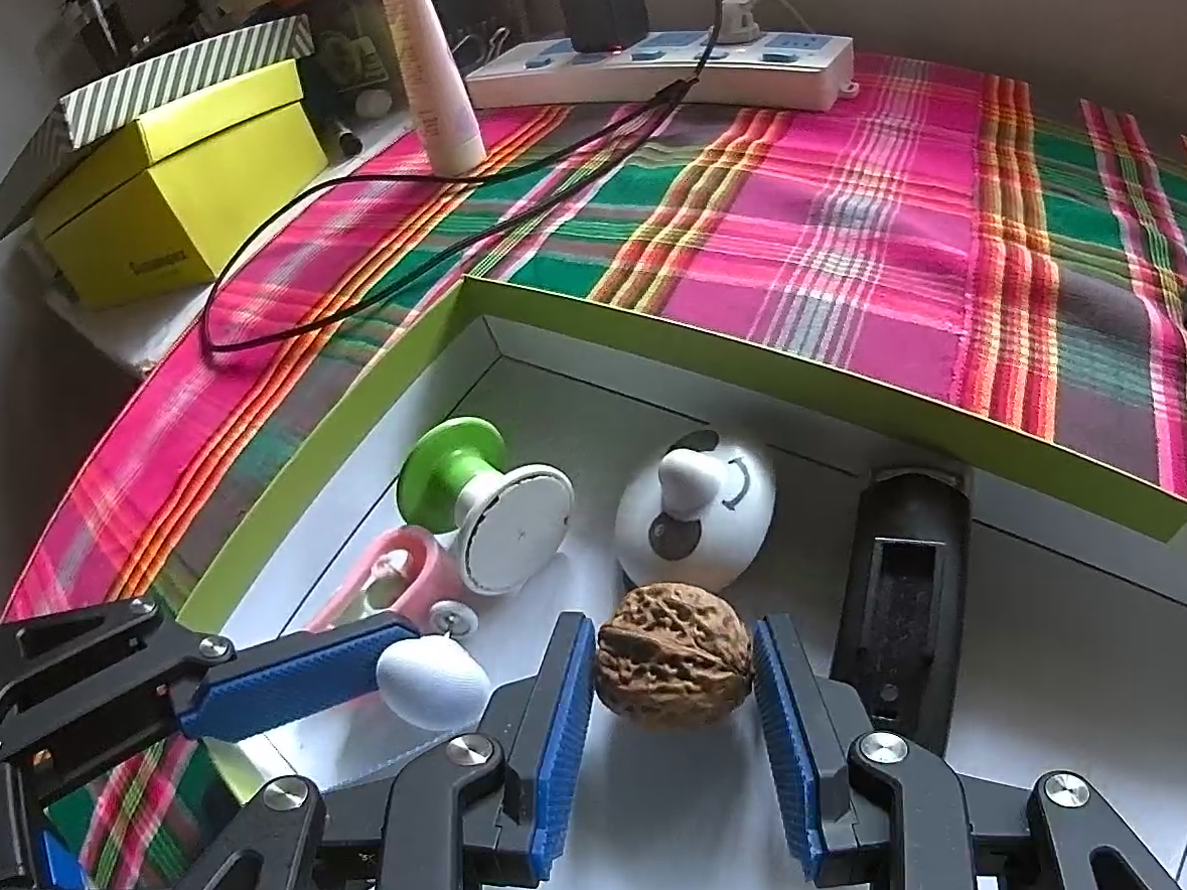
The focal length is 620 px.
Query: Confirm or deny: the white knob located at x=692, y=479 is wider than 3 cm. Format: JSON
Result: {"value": false}
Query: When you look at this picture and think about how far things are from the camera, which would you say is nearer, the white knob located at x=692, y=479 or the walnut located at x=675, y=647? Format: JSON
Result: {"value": "walnut"}
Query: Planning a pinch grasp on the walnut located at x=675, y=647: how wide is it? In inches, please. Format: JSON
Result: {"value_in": 1.1}
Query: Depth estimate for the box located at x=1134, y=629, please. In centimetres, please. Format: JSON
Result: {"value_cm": 11.4}
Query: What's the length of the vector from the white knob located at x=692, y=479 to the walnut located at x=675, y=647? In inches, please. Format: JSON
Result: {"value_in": 1.5}
